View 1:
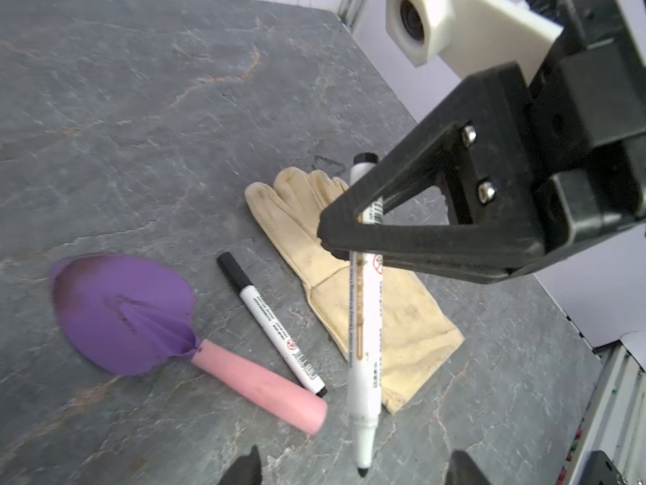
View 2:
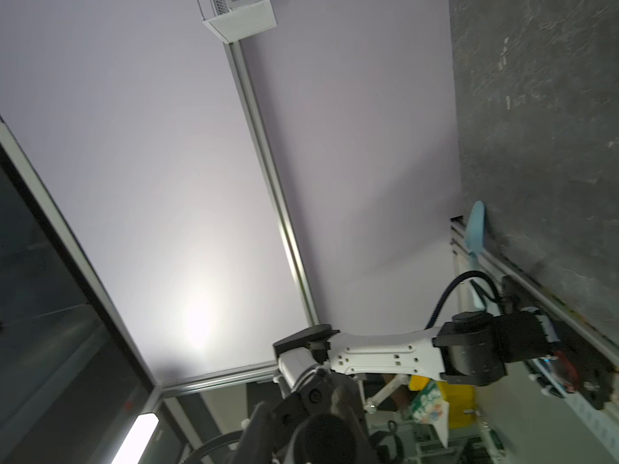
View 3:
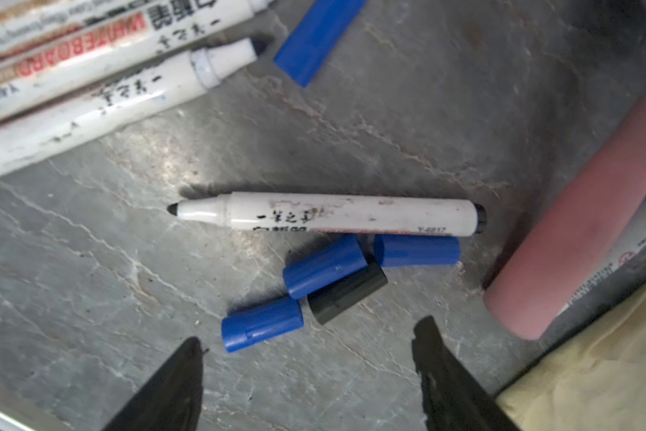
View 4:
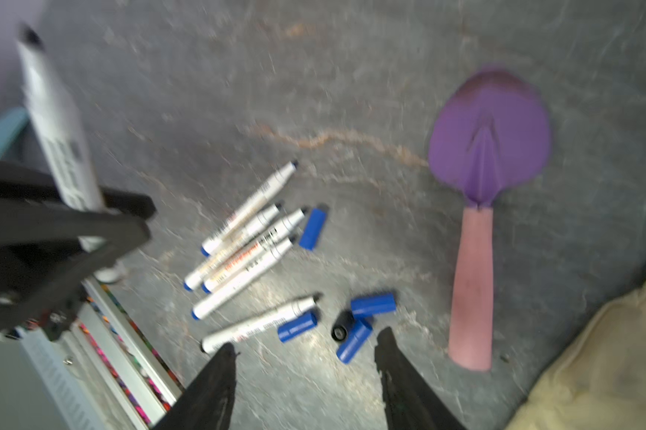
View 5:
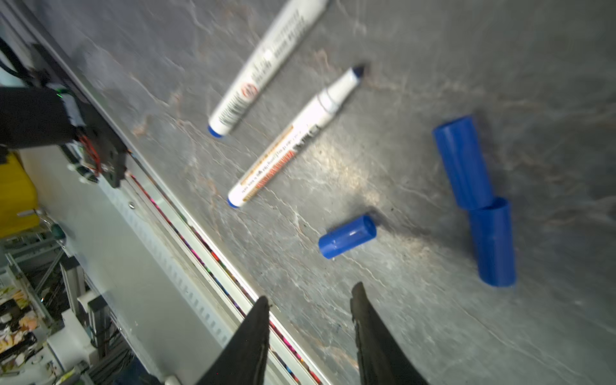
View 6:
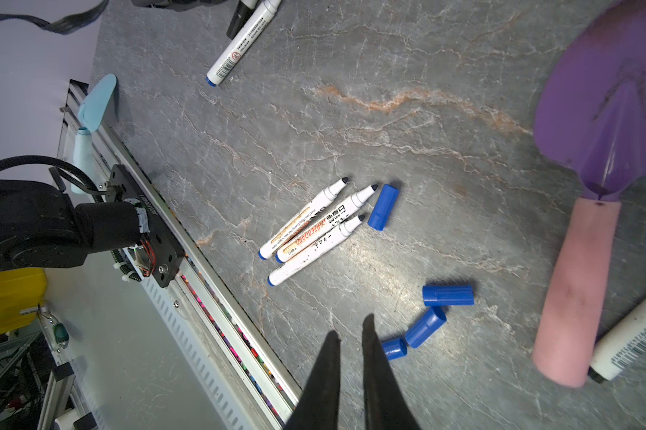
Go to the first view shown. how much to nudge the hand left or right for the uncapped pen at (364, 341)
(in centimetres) 0.8 right
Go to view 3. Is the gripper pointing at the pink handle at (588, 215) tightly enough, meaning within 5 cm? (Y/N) N
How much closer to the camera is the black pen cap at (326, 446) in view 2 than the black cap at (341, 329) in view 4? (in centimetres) 13.6
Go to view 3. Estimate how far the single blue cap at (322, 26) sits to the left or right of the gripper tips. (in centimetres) 0.5 right
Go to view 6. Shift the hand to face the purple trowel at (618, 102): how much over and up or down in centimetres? 13.4 right and 7.6 up
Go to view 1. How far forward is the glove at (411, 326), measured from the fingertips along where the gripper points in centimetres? 22.8
